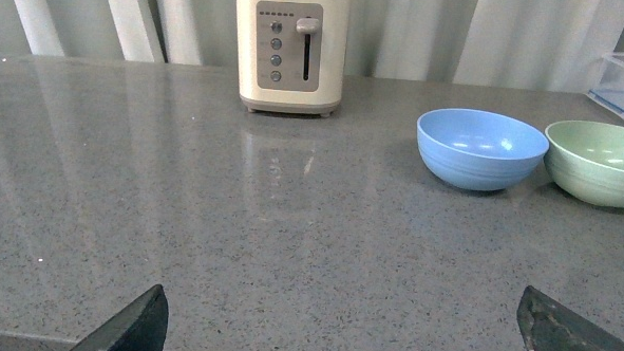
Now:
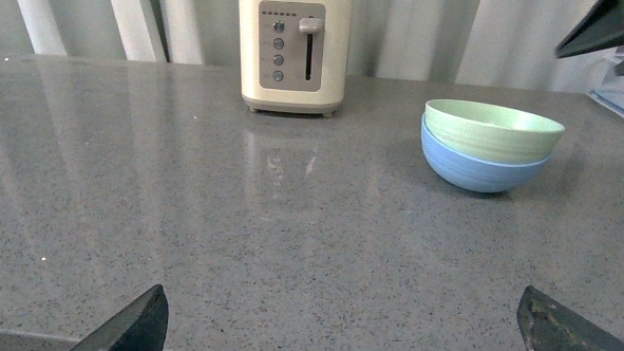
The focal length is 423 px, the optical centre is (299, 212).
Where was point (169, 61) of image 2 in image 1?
[167, 62]
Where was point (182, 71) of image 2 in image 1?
[180, 71]
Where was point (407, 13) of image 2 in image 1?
[404, 12]
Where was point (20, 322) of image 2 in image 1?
[17, 324]
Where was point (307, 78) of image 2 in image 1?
[305, 79]
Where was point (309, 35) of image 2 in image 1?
[307, 35]
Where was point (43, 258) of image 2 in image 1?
[40, 259]
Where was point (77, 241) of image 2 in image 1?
[74, 242]
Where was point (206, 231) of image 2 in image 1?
[203, 231]
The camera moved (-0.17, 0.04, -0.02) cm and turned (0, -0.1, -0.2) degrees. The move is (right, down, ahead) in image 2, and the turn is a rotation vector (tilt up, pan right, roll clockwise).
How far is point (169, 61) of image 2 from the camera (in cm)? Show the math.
In image 1: (167, 62)
Lens distortion: small
Corrected for the turn = (167, 62) rotated by (0, 0.1, 0.2) degrees = (168, 62)
Disparity in x = 168 - 169 = -1 px, too small to triangulate
Depth ≈ 87.4 cm
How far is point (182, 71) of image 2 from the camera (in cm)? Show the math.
In image 1: (180, 71)
Lens distortion: small
Corrected for the turn = (180, 71) rotated by (0, 0.1, 0.2) degrees = (181, 71)
Disparity in x = 181 - 182 = -1 px, too small to triangulate
Depth ≈ 82.5 cm
